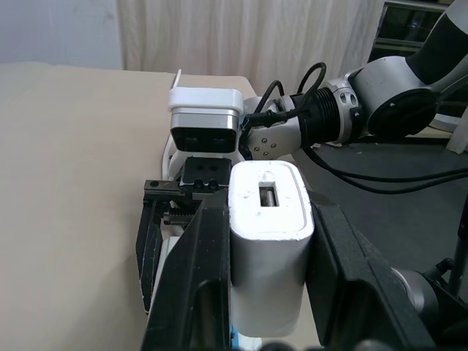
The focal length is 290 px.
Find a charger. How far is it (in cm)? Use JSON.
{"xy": [268, 242], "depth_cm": 7.0}
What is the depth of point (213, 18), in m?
1.337
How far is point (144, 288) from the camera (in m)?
0.174
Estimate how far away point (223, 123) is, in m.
0.175
